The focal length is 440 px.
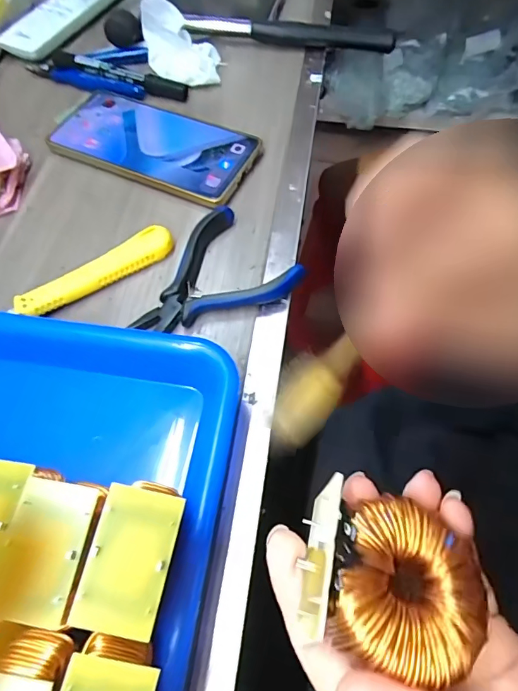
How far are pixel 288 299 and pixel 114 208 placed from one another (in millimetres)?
159

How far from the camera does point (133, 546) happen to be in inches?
6.77

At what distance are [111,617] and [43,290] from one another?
201 millimetres

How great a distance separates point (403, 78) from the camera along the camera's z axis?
1.194 m

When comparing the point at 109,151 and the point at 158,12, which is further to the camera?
the point at 158,12

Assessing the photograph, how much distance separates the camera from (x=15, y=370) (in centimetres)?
26.7

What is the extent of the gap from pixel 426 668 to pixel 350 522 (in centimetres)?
4.4

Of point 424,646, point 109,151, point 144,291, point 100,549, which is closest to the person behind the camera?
point 424,646

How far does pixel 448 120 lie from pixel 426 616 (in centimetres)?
142.9

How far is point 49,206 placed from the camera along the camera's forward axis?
34.7 centimetres

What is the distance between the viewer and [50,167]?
0.363m

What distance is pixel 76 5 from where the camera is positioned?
0.444m

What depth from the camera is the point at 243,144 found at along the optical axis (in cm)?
35.2

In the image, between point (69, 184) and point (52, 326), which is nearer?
point (52, 326)

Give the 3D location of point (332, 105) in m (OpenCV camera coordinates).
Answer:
(0.214, -0.700, 1.293)

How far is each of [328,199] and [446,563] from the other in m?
0.618

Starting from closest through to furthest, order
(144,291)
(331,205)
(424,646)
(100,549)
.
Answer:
(424,646)
(100,549)
(144,291)
(331,205)

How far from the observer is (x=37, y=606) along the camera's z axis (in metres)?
0.165

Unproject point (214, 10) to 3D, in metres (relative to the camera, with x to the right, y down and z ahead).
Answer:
(-0.054, -0.403, 0.533)

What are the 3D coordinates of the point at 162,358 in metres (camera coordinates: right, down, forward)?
(-0.055, 0.007, 0.255)

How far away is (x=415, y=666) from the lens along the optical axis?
5.07 inches

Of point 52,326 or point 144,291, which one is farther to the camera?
point 144,291

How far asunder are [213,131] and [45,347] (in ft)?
0.716
